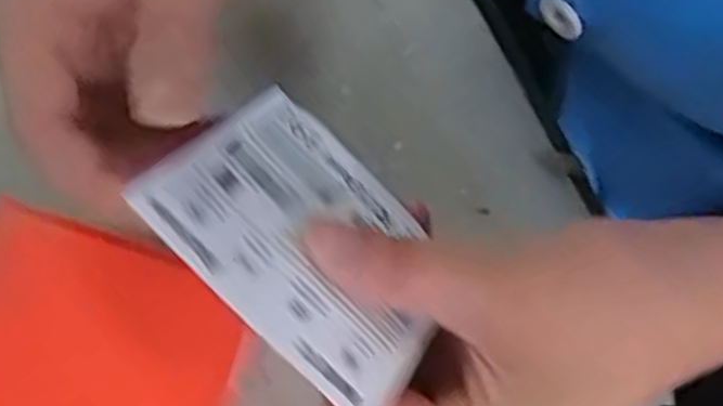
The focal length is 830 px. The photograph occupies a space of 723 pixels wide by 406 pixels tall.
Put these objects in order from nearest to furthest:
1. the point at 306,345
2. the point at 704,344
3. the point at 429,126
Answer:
the point at 306,345, the point at 704,344, the point at 429,126

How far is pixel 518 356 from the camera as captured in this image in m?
0.214

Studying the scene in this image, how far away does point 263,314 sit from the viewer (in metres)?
0.201

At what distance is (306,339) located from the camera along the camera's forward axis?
0.203 meters

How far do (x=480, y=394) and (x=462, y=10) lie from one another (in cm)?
18.3

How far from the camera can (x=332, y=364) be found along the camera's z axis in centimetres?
20.3

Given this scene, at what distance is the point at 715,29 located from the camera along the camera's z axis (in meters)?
0.257

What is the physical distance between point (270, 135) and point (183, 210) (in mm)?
43

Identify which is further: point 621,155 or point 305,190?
point 621,155

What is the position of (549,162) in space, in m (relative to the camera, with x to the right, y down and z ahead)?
(0.073, -0.016, 0.330)

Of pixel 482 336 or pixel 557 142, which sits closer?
pixel 482 336

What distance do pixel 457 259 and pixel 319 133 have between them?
0.060m

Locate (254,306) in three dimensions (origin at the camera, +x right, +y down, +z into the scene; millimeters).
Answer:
(-26, 25, 201)

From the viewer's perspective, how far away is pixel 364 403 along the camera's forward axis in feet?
0.660

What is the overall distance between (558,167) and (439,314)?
0.447ft

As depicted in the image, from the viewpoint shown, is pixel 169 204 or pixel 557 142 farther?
pixel 557 142

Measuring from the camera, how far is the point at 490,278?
21.2 cm

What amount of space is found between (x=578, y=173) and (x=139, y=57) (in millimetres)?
190

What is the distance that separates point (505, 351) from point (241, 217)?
7.6cm

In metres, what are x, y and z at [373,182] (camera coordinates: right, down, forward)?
(0.003, -0.006, 0.250)

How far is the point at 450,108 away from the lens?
33.1 cm

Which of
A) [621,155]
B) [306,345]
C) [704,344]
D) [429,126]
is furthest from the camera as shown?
[621,155]

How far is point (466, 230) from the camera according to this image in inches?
12.86
